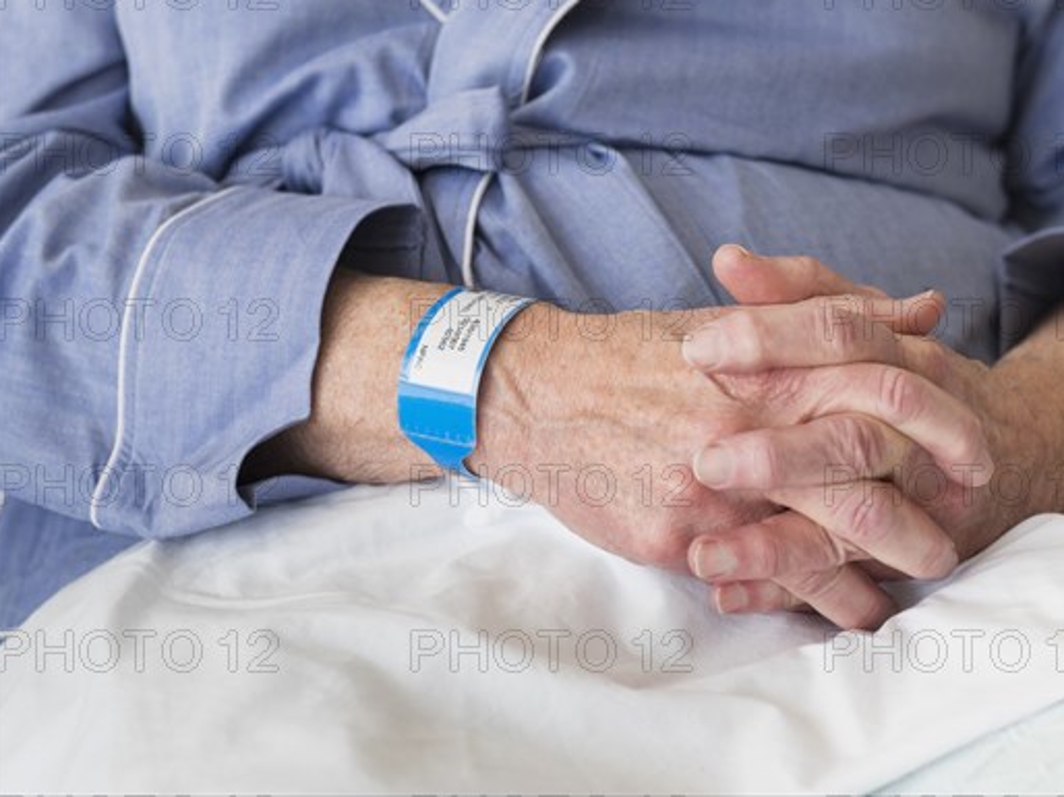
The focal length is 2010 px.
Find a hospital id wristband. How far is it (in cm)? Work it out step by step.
Pixel: (450, 371)
Opposite edges: (427, 452), (473, 290)
Apparent size = √((473 − 427)² + (452 − 290)²) = 168 px
Real size ≈ 6.0 cm
Depth = focal length × real size ÷ apparent size = 2010 × 6.0 ÷ 168 = 71.8 cm
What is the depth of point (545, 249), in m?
0.782
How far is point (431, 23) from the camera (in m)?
0.832
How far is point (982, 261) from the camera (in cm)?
87.6
